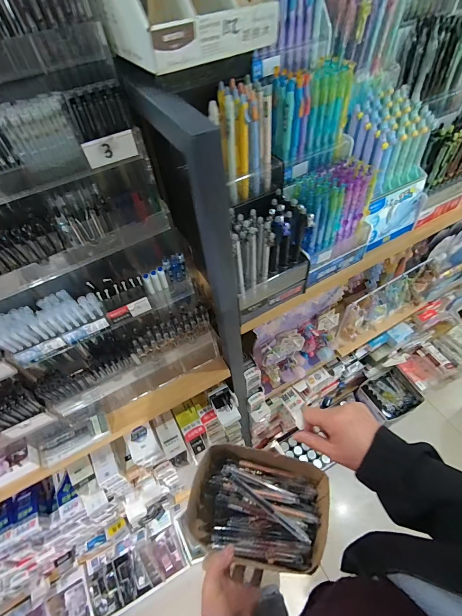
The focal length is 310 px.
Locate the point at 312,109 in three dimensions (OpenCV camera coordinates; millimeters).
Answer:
(115, -279, 440)

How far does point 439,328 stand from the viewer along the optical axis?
4.712 feet

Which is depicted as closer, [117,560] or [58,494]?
[58,494]

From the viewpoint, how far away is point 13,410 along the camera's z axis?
0.469m

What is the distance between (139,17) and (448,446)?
1708 millimetres

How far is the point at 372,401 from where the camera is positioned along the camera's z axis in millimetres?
1297

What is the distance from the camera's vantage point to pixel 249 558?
42.0 cm

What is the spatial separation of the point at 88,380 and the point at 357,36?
66.7cm

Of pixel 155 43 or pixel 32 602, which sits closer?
pixel 155 43

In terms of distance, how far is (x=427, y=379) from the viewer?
144.2cm

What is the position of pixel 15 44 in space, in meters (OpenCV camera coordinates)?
(-0.227, -0.278, 0.333)

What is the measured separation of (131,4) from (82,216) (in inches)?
8.73

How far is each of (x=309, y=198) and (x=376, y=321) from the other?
60.4cm

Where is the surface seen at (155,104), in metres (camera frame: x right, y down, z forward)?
(-0.078, -0.210, 0.325)

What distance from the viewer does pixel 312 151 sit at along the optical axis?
1.620ft

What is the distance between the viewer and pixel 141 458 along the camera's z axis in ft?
2.105

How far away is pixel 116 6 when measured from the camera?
321 millimetres

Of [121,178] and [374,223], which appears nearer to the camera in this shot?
[121,178]

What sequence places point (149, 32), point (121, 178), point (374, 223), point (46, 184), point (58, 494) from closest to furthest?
point (149, 32)
point (46, 184)
point (121, 178)
point (374, 223)
point (58, 494)

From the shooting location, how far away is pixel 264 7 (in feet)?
1.092

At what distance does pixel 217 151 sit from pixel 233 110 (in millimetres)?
124

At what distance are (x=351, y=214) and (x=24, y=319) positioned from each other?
517 mm

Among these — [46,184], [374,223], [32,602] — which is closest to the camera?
[46,184]
